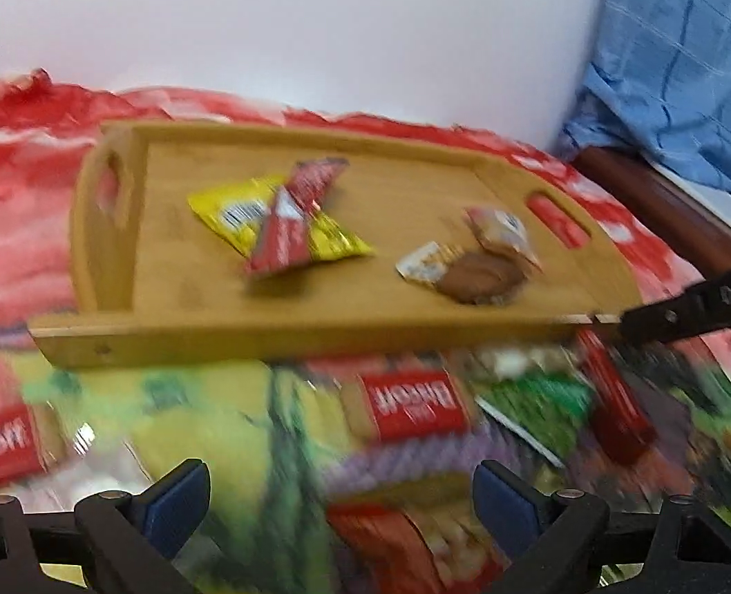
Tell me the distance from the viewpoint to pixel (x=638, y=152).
0.747m
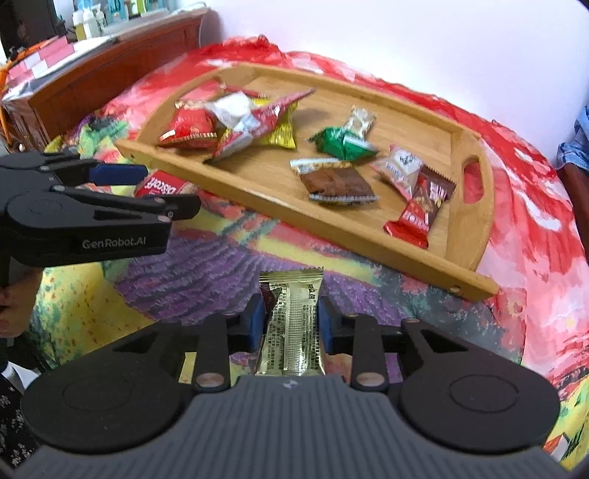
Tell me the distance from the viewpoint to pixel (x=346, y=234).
0.186m
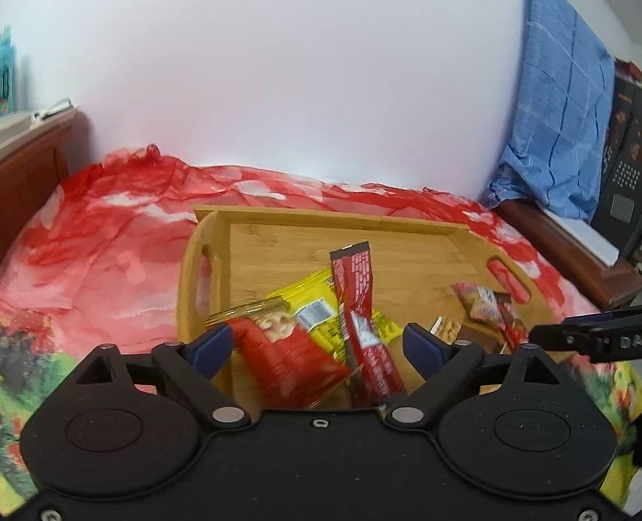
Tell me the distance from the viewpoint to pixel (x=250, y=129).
0.528m
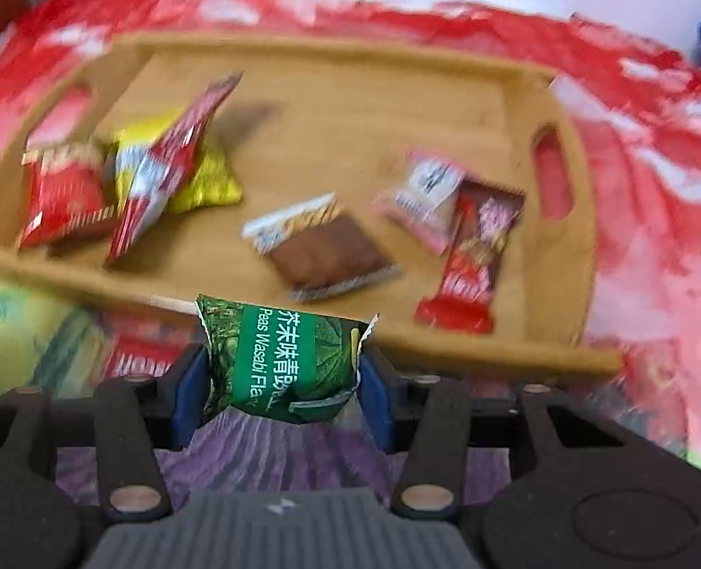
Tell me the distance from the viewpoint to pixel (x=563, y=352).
0.210m
